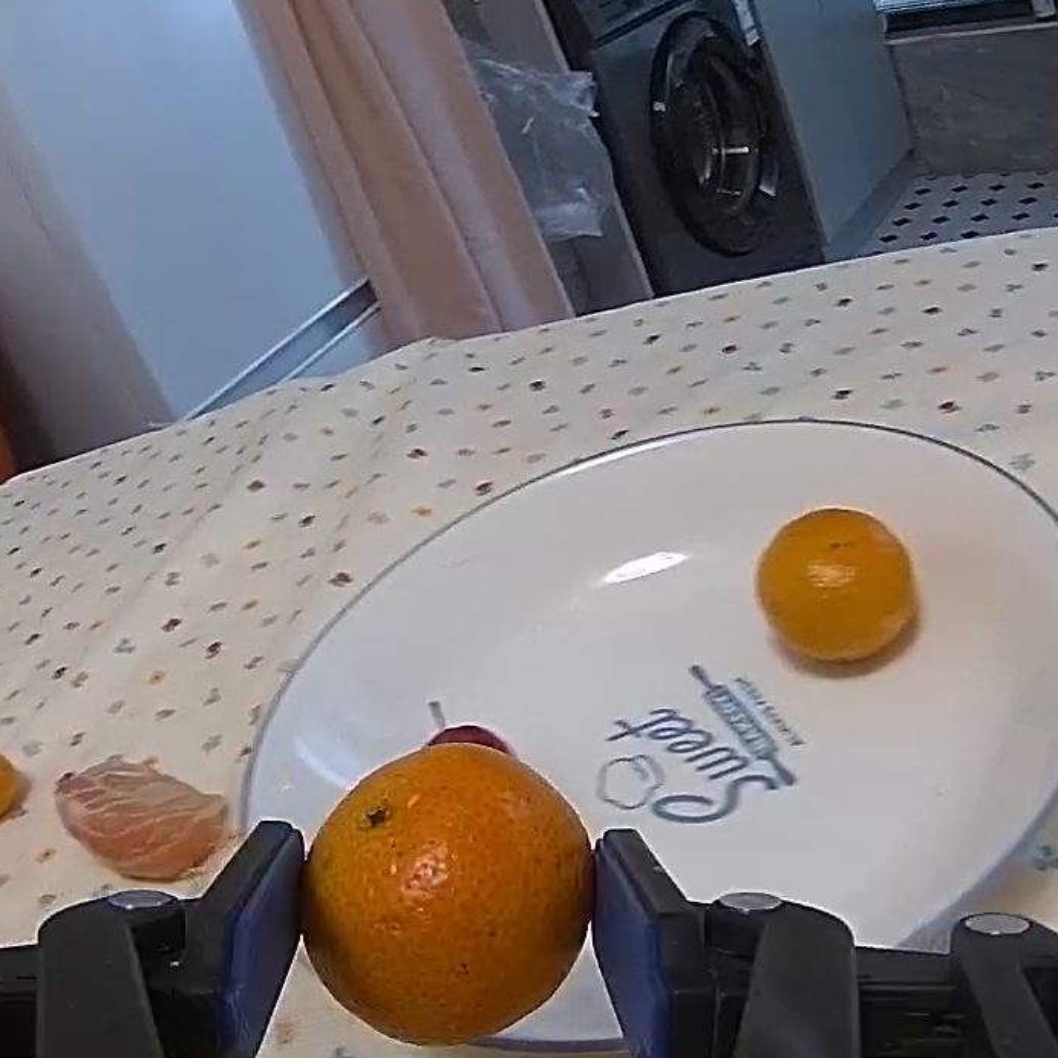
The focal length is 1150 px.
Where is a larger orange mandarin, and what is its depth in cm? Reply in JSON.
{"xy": [450, 867], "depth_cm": 12.2}
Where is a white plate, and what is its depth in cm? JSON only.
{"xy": [587, 619], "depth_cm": 32.3}
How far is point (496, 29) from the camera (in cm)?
151.4
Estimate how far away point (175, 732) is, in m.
0.38
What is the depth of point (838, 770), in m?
0.25
